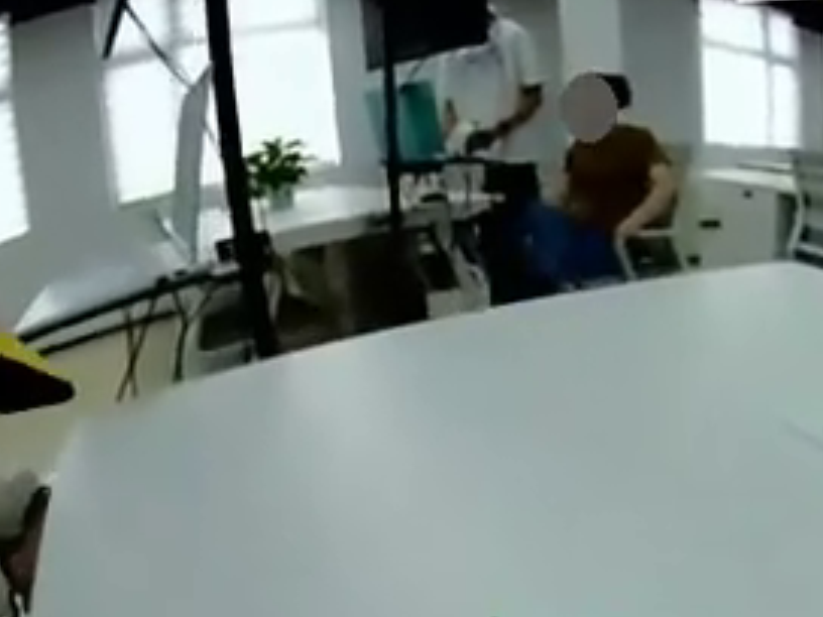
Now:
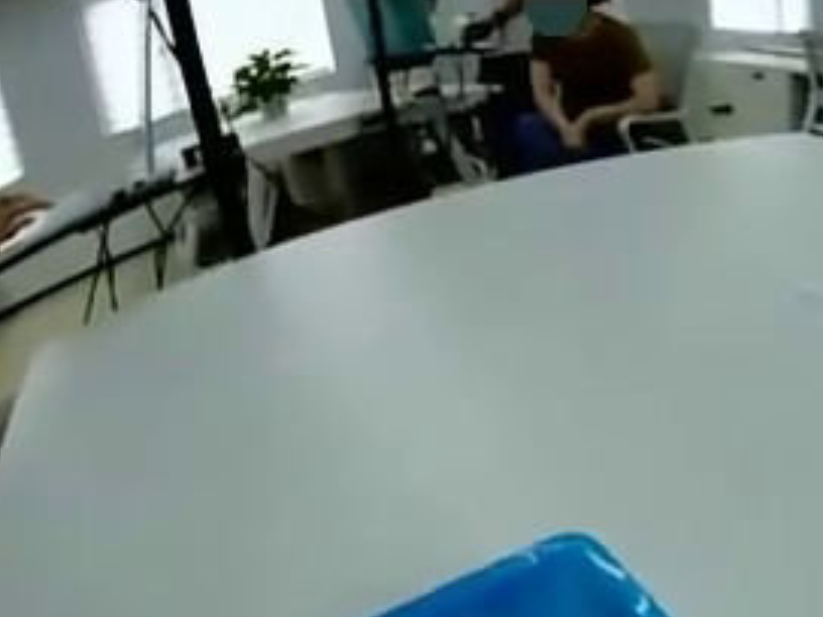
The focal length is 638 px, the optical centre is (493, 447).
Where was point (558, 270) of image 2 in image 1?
[574, 397]
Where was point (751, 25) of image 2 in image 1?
[743, 140]
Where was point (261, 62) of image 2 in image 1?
[273, 149]
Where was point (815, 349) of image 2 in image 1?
[799, 476]
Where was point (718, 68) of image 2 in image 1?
[710, 184]
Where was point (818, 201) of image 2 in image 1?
[804, 333]
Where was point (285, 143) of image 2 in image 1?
[294, 236]
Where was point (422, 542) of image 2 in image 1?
out of view
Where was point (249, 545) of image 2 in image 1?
out of view
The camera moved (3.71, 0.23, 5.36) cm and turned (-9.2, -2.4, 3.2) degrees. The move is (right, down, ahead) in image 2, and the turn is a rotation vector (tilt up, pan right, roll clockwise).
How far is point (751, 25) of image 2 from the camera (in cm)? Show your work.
Match in image 1: (743, 140)
Lens distortion: too large to triangulate
Depth by eye ≈ 414.9 cm
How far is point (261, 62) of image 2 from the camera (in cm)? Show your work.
Match in image 1: (273, 149)
Lens distortion: too large to triangulate
Depth by eye ≈ 242.1 cm
